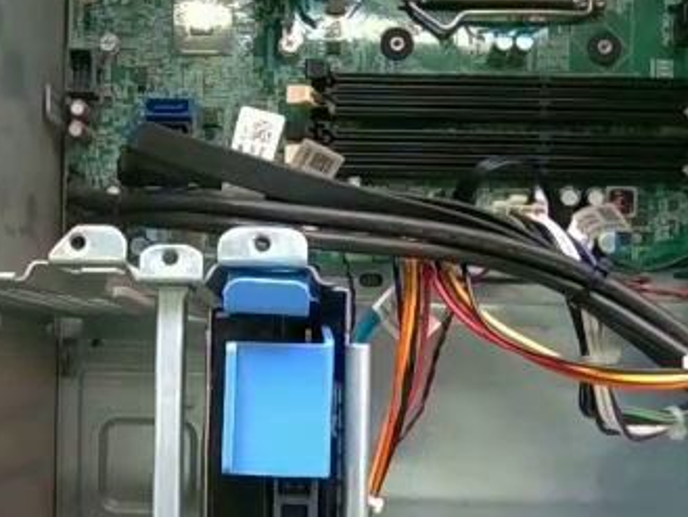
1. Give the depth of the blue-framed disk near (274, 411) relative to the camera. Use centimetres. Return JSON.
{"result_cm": 15.7}
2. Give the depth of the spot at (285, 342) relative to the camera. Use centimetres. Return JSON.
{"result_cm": 16.7}
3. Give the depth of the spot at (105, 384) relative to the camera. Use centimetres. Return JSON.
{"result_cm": 30.3}
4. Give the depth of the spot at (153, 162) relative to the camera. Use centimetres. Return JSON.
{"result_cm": 24.4}
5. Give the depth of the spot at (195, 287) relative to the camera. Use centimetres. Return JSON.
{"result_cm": 16.7}
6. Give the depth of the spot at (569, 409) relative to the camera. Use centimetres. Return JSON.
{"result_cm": 32.0}
